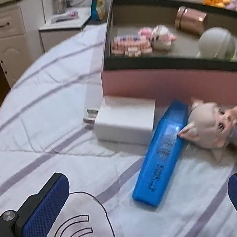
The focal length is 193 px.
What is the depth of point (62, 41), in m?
1.072
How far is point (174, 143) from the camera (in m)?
0.157
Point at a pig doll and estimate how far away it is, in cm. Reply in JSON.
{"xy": [216, 126], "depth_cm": 15.2}
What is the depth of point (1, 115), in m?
0.176
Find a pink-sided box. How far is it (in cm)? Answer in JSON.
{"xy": [195, 83], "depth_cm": 18.6}
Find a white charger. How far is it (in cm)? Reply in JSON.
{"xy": [124, 119], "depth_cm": 16.1}
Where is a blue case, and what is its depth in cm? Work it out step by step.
Pixel: (162, 154)
Endpoints: (148, 147), (178, 159)
Apparent size = sqrt((178 - 148)**2 + (159 - 147)**2) = 32 px
Physical size ~ 2.6 cm
Depth = focal length * physical size / apparent size = 193 * 2.6 / 32 = 15.7 cm
